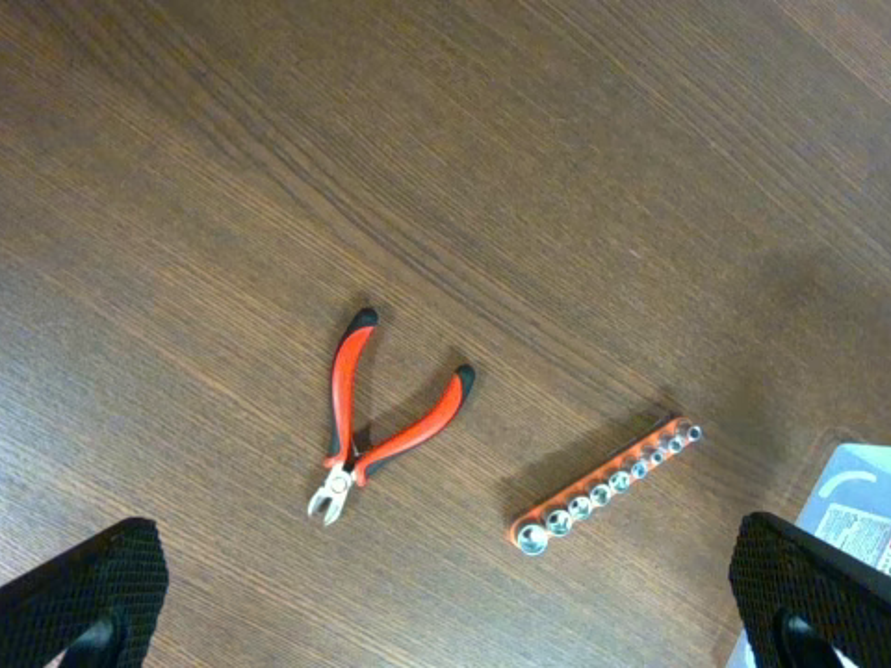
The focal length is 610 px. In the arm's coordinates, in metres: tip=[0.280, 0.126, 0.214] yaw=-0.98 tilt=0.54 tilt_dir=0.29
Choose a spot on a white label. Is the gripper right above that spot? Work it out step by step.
White label: at (878, 539)
Where the gripper would land: (376, 422)
Error right in the picture ≈ 0.248 m
Error up in the picture ≈ -0.056 m
Picture right, in the arm's axes = (cos(yaw), sin(yaw)) = (cos(-0.98), sin(-0.98)) = (0.557, -0.830)
Picture up, in the arm's axes = (-sin(yaw), cos(yaw)) = (0.830, 0.557)
Move = error right · picture right + error up · picture up = 0.248 · (0.557, -0.830) + (-0.056) · (0.830, 0.557) = (0.092, -0.237) m
New position = tip + move = (0.280, 0.126) + (0.092, -0.237) = (0.372, -0.111) m
Distance to move = √(0.092² + (-0.237)²) = 0.254 m
Lined up (within 0.02 m)? 0.254 ≥ 0.02, so no
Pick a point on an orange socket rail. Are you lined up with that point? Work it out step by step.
Orange socket rail: at (650, 451)
Where the gripper would land: (376, 422)
Error right in the picture ≈ 0.152 m
Error up in the picture ≈ -0.018 m
Picture right, in the arm's axes = (cos(yaw), sin(yaw)) = (cos(-0.98), sin(-0.98)) = (0.557, -0.830)
Picture up, in the arm's axes = (-sin(yaw), cos(yaw)) = (0.830, 0.557)
Move = error right · picture right + error up · picture up = 0.152 · (0.557, -0.830) + (-0.018) · (0.830, 0.557) = (0.070, -0.136) m
New position = tip + move = (0.280, 0.126) + (0.070, -0.136) = (0.350, -0.010) m
Distance to move = √(0.070² + (-0.136)²) = 0.153 m
Lined up (within 0.02 m)? 0.153 ≥ 0.02, so no
